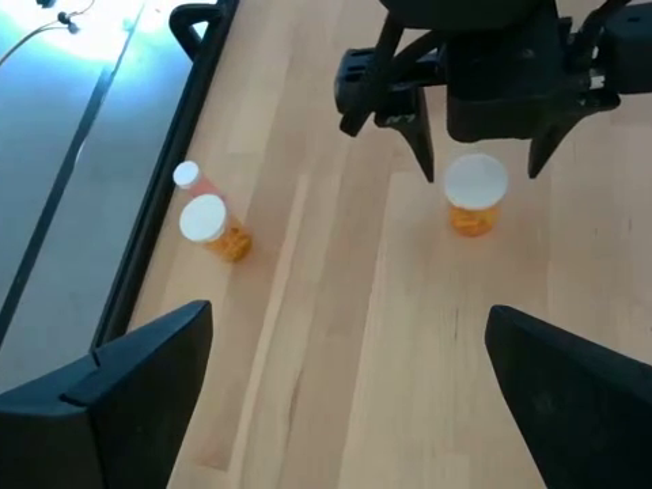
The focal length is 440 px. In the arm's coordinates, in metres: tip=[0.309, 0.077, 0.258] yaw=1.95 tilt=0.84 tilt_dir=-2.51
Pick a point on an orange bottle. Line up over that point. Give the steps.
Orange bottle: pixel (473, 200)
Spot straight below the gripper: (417, 418)
Gap right in the image ≈ 0.060 m
Gap up in the image ≈ 0.144 m
Image right, in the arm's axes = (cos(yaw), sin(yaw)) = (cos(1.95), sin(1.95)) = (-0.370, 0.929)
Image up, in the arm's axes = (-sin(yaw), cos(yaw)) = (-0.929, -0.370)
Move = gap right × image right + gap up × image up = 0.060 × (-0.370, 0.929) + 0.144 × (-0.929, -0.370) = (-0.156, 0.002) m
Goal = tip + move = (0.309, 0.077) + (-0.156, 0.002) = (0.153, 0.079) m
Distance to move = √((-0.156)² + 0.002²) = 0.156 m
Lined up before moving (within 0.02 m)? 0.156 ≥ 0.02, so no
